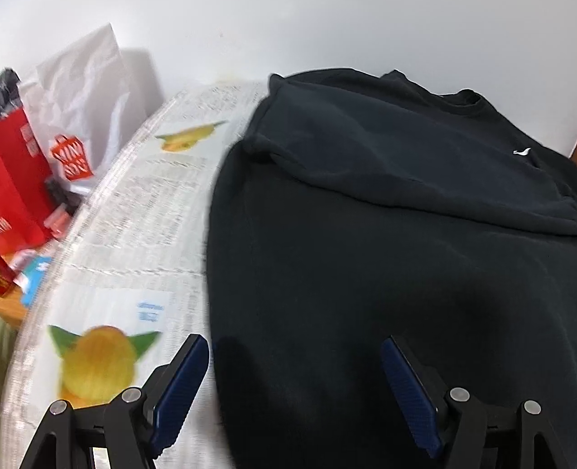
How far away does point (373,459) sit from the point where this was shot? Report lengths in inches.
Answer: 3.7in
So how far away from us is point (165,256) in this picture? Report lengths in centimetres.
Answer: 17.7cm
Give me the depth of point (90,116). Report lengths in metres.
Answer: 0.348m
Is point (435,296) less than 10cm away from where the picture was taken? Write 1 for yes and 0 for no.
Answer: 0
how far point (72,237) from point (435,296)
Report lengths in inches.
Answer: 11.2in
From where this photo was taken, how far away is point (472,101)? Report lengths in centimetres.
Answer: 40.0cm
